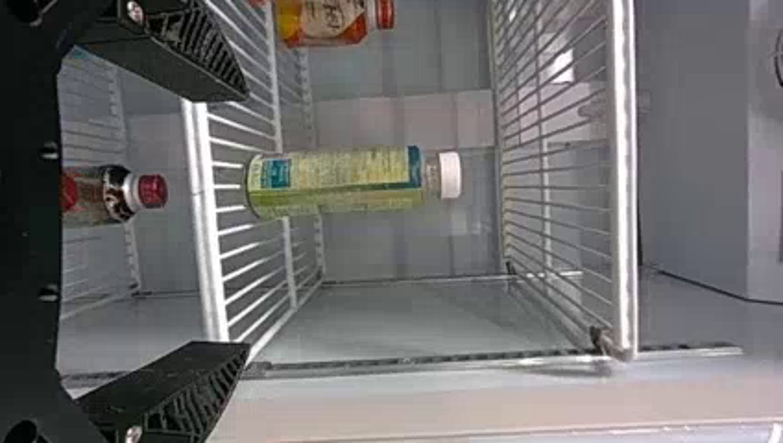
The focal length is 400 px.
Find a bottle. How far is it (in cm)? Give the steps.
Location: (104, 194)
Endpoints: (111, 164), (116, 221)
Apparent span = √((116 - 111)² + (221 - 164)²) = 57 px
Actual span ≈ 6.3 cm
Depth = focal length × actual span / apparent span = 400 × 6.3 / 57 = 44.2 cm
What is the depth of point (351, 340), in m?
0.374
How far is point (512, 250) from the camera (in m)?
0.593
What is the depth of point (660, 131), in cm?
51.9
